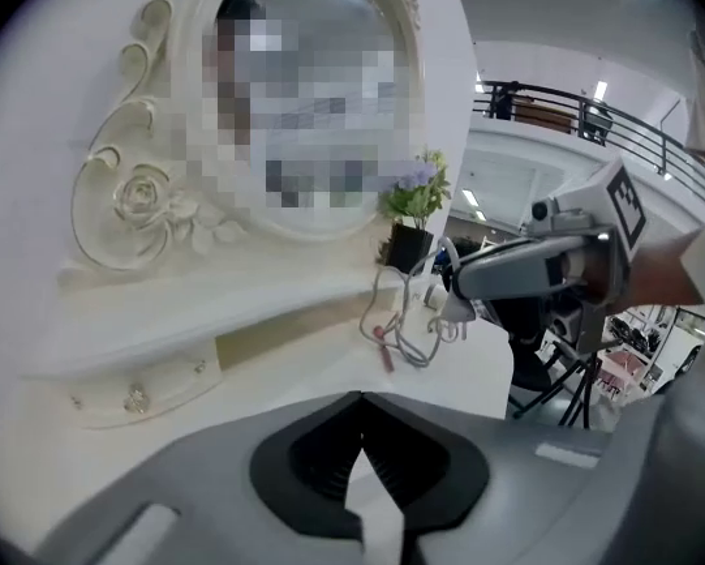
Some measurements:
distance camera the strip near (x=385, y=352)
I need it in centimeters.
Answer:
32.4 cm
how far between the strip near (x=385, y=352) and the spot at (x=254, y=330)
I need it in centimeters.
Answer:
22.2 cm
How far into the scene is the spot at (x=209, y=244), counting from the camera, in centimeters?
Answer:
23.2 cm
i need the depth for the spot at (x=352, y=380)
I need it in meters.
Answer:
0.249 m
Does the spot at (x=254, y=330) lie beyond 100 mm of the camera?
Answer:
yes
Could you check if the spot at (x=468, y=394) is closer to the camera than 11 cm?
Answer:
no
